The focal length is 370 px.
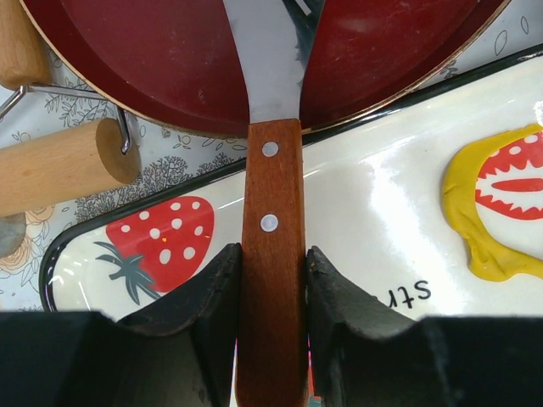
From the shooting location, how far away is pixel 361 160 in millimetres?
203

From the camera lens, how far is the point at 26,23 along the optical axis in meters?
0.212

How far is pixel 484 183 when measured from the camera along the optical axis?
19.2 cm

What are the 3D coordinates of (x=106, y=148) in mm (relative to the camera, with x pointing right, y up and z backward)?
(-90, 30, -200)

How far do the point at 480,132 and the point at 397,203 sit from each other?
5.6cm

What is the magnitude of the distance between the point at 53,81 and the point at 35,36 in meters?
0.030

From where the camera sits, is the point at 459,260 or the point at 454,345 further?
the point at 459,260

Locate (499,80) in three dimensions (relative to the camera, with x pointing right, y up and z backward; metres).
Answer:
(0.117, 0.063, -0.185)

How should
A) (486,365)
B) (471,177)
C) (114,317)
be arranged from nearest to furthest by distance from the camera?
(486,365) < (471,177) < (114,317)

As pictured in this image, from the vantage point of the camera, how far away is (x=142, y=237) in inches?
9.16

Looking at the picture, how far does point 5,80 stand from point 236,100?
0.437 ft

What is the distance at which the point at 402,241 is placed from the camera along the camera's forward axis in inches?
7.98

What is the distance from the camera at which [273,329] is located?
11.6cm

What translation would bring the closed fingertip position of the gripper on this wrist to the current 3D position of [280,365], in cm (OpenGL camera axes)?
(0.2, -2.9, 4.0)

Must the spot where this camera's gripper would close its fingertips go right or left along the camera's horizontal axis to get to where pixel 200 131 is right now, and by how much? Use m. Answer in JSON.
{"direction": "left", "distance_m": 0.040}

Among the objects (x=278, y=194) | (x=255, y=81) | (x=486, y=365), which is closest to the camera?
(x=486, y=365)

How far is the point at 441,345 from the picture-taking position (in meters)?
0.032

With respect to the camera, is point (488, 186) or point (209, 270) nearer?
point (209, 270)

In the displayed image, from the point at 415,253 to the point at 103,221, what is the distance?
187mm

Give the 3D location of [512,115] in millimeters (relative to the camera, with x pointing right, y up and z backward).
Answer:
(125, 46, -186)

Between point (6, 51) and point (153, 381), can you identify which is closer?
point (153, 381)

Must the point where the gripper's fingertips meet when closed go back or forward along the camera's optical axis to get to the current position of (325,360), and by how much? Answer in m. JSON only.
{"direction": "back", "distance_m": 0.073}

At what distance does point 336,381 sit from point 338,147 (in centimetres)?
15.6

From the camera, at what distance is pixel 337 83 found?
200 mm

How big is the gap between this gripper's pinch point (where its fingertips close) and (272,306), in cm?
3.2

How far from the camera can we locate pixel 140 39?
0.219 metres
